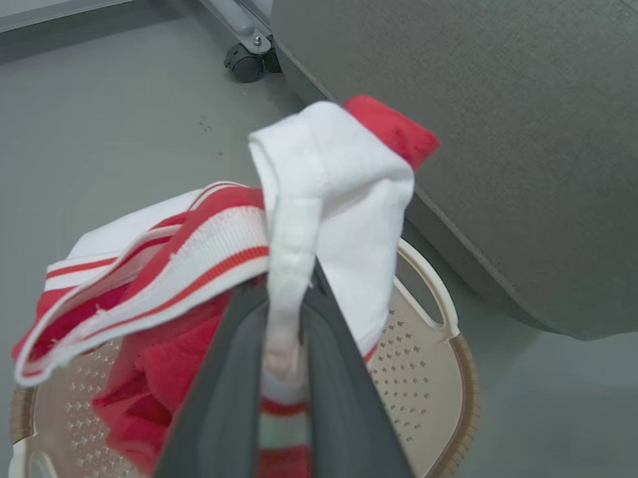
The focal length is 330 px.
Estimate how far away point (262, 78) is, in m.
0.600
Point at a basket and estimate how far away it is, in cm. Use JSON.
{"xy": [422, 364], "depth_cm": 30.3}
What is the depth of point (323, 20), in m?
0.379
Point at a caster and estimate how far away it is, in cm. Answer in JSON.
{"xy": [244, 64], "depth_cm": 55.9}
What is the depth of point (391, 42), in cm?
32.3
